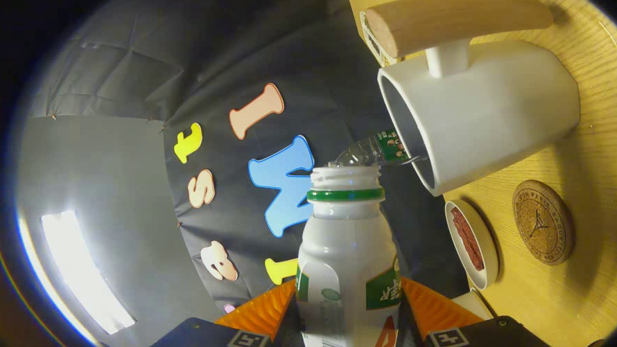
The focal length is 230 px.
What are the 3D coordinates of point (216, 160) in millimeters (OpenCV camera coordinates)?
(-446, -77, 1035)

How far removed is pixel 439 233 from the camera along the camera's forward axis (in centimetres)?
61.5

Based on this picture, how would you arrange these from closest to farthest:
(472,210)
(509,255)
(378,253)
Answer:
(378,253) < (509,255) < (472,210)

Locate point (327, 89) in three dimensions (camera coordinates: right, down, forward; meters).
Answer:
(0.061, -0.376, 0.825)

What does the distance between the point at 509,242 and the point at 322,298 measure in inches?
10.06

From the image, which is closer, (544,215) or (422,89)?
(422,89)

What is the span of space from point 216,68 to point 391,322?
126.0 cm

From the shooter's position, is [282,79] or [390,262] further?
[282,79]

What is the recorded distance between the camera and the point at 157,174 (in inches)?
51.35

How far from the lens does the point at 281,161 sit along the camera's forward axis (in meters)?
0.887

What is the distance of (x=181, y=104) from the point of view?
1.119m

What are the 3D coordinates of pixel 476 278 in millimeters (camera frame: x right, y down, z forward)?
(291, 215, 281)

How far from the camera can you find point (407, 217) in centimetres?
66.6

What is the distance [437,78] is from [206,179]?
3.728ft

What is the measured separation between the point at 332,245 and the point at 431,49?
0.318 ft

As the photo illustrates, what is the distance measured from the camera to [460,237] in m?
0.346

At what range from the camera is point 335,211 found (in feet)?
0.308

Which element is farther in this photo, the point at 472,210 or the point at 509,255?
the point at 472,210

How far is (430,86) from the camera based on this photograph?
7.3 cm

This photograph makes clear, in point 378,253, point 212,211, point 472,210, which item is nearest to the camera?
point 378,253

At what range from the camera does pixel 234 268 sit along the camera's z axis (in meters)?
0.963

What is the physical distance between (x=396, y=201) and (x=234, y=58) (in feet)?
3.413

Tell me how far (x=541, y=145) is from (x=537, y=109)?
0.024m
